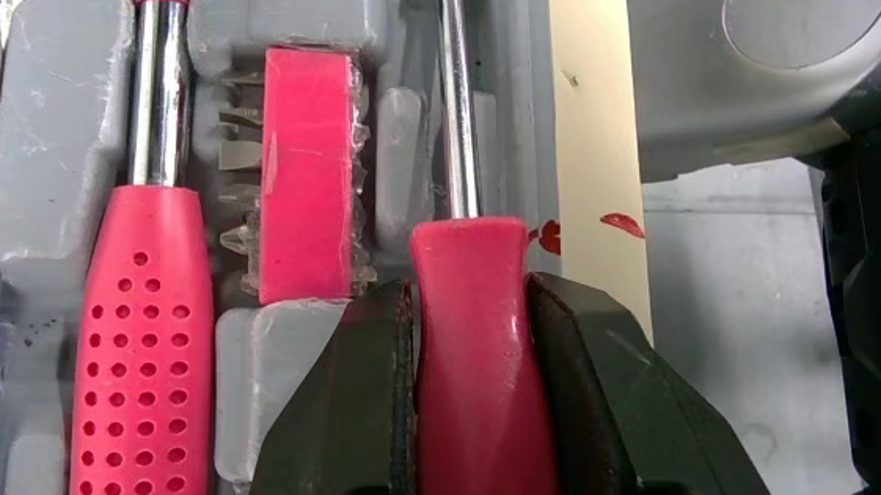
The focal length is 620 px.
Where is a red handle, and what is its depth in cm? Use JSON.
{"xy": [145, 355], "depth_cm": 10.0}
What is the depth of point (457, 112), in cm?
11.3
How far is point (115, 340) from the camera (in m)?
0.100
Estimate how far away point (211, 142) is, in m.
0.113
